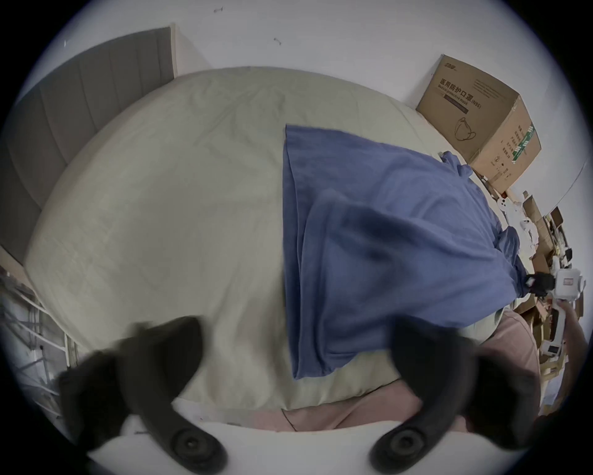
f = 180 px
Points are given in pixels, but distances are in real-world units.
spatial distance the spot at pixel (195,125) to the spot at pixel (277,177)	21.4 centimetres
Euclidean distance the spot at pixel (290,214) to the spot at pixel (157,219)	14.7 centimetres
closer one (the spot at pixel (277,177), the spot at pixel (247,105))	The spot at pixel (277,177)
